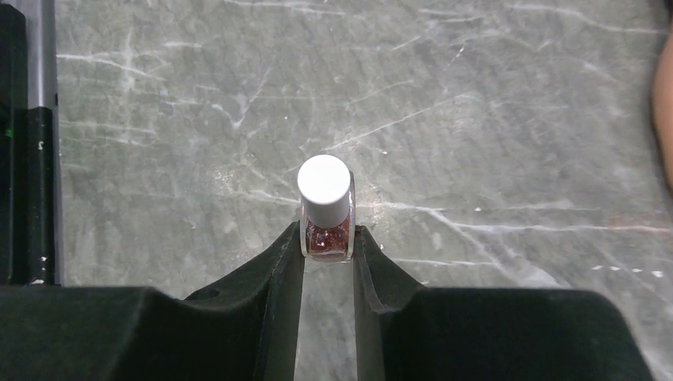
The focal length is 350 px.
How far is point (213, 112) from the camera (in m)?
0.220
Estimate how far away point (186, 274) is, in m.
0.197
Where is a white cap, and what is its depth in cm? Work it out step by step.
Position in the image: (323, 178)
Opposite edges: (300, 191), (348, 191)
Size in the image = 348 - 300 = 48 px
Real size ~ 1.4 cm
Depth = focal length * real size / size in the image = 350 * 1.4 / 48 = 10.2 cm
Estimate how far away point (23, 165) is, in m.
0.214
